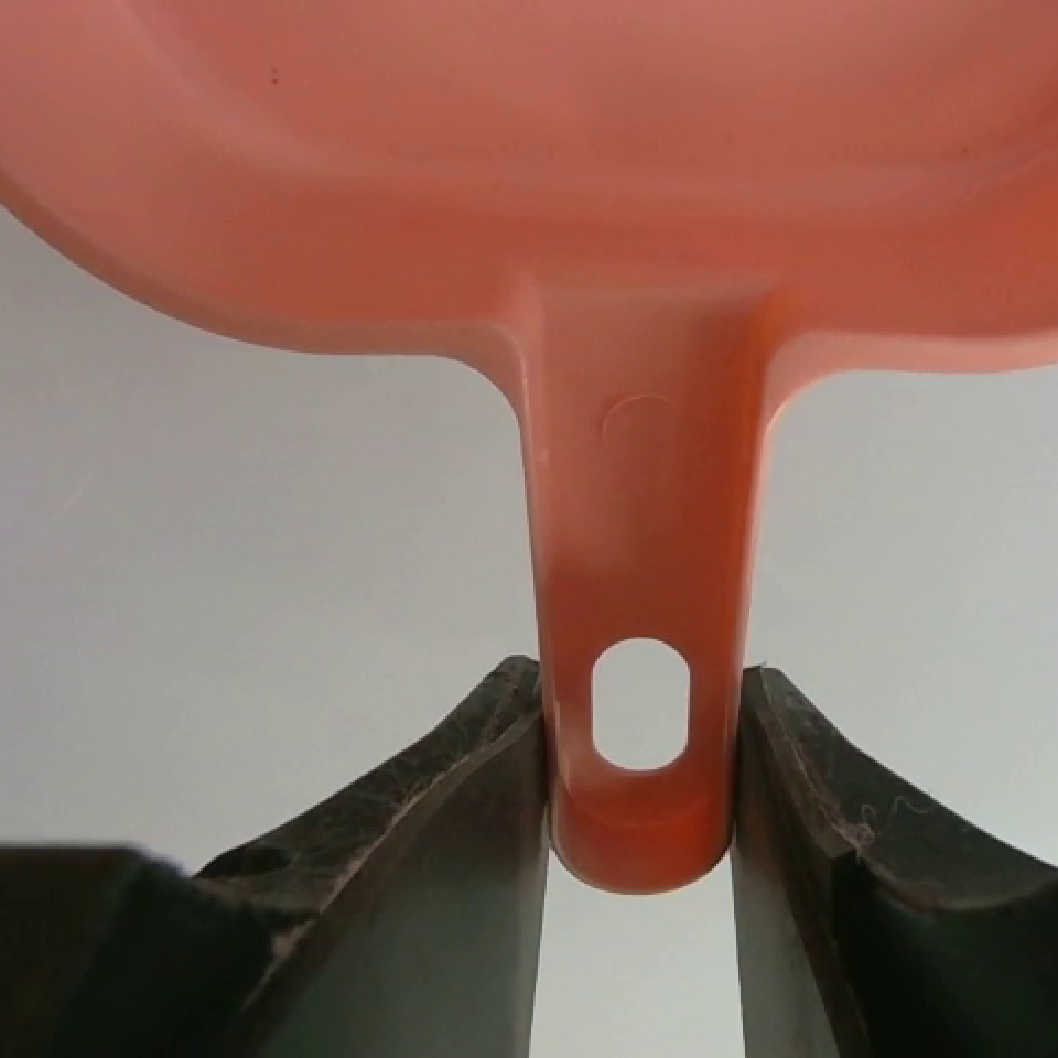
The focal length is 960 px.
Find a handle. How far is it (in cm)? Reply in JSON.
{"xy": [646, 358], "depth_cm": 9.8}
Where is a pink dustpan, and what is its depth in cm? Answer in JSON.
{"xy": [686, 203], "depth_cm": 10.5}
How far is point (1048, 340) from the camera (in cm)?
8.8
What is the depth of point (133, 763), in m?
0.24
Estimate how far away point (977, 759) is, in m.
0.24
